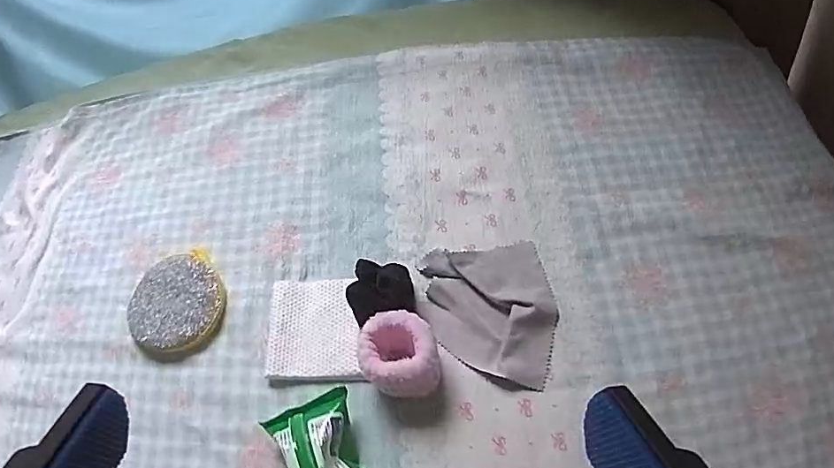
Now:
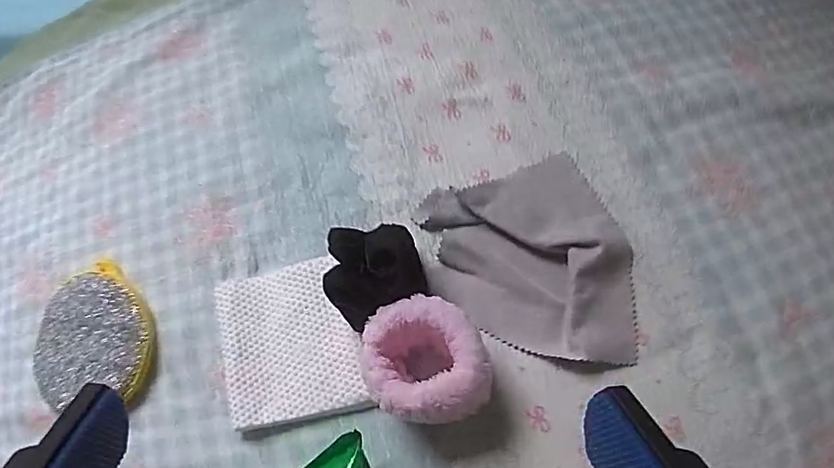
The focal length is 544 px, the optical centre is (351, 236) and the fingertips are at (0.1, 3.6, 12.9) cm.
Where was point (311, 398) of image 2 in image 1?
[321, 366]
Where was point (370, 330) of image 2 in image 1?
[367, 325]
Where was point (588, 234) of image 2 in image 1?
[528, 298]
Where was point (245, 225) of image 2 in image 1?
[304, 247]
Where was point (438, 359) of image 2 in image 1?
[406, 352]
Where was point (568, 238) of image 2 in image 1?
[514, 298]
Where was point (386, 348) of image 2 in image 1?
[375, 338]
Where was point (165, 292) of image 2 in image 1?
[238, 280]
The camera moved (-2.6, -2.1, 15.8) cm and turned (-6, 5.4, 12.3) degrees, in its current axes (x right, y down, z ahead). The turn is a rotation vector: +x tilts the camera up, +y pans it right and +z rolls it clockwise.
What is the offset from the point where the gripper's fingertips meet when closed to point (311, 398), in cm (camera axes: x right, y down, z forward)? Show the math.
Same point in image 1: (321, 366)
Lens distortion: small
Without the rotation = (321, 366) rotated by (6, -5.4, -12.3) degrees = (293, 317)
Disparity in y = 317 - 398 = -81 px
Pixels from centre = 317 - 236 = 81 px
Depth = (focal length * move down - pixels from centre * move ahead) / disparity = (544 * (-2.1) - 81 * 15.8) / (-81) = (-1142.4 - 1279.8) / (-81) = -2422.2 / (-81) = 29.9 cm
Right of the camera: about -2.3 cm
Down from the camera: about 9.2 cm
From the fingertips = (right, down, depth) - fingertips = (-2.3, 9.2, 29.9) - (0.1, 3.6, 12.9) = (-2.4, 5.6, 17.0) cm
Between the fingers? no
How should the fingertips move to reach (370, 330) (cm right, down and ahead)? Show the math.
Same point in image 1: (367, 325)
Lens distortion: small
Without the rotation = (367, 325) rotated by (6, -5.4, -12.3) degrees = (328, 268)
Disparity in y = 268 - 330 = -62 px
Pixels from centre = 268 - 236 = 32 px
Depth = (focal length * move down - pixels from centre * move ahead) / disparity = (544 * (-2.1) - 32 * 15.8) / (-62) = (-1142.4 - 505.6) / (-62) = -1648 / (-62) = 26.6 cm
Right of the camera = (x - centre x) * depth / focal length = (370 - 351) * 26.6 / 544 = 0.9 cm
Down from the camera = (y - centre y) * depth / focal length = (330 - 236) * 26.6 / 544 = 4.6 cm
From the fingertips = (right, down, depth) - fingertips = (0.9, 4.6, 26.6) - (0.1, 3.6, 12.9) = (0.8, 1.0, 13.7) cm
Between the fingers? no
